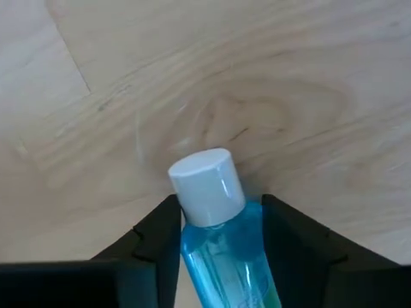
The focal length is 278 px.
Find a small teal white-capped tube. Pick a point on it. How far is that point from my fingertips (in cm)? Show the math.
Where the fingertips would meet: pixel (221, 205), depth ≈ 11.0 cm
Small teal white-capped tube: pixel (211, 215), depth ≈ 9.6 cm
Ahead = object depth - fingertip depth = 9.6 - 11.0 = -1.4 cm
Right of the fingertips ≈ -0.5 cm
Down from the fingertips ≈ 0.1 cm
Straight-line distance = √(ahead² + right² + down²) = √((-1.4)² + (-0.5)² + 0.1²) = 1.5 cm
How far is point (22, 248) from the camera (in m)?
0.135
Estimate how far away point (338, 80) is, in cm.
9.3
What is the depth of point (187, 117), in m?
0.103
